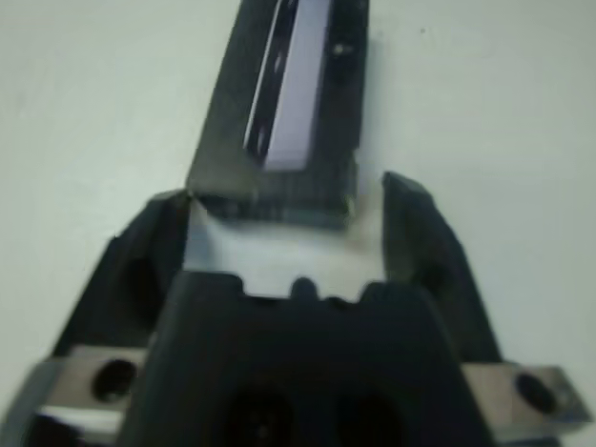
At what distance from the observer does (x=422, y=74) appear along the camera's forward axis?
0.150 m

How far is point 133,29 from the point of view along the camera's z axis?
0.161 m

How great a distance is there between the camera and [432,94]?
0.145 metres

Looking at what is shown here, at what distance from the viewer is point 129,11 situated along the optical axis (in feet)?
0.548

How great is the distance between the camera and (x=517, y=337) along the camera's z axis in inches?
4.12
